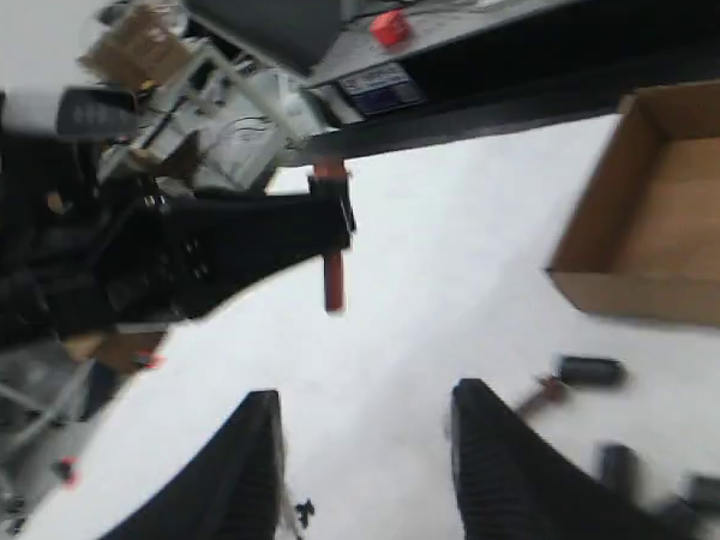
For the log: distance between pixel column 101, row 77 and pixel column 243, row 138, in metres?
~0.51 metres

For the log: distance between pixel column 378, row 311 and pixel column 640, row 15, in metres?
~0.33 metres

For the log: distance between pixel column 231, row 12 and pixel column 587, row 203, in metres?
~1.03 metres

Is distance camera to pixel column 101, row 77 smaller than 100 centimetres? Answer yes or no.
No

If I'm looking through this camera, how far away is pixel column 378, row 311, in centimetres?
~51 centimetres

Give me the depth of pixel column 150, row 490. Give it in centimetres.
~57 centimetres

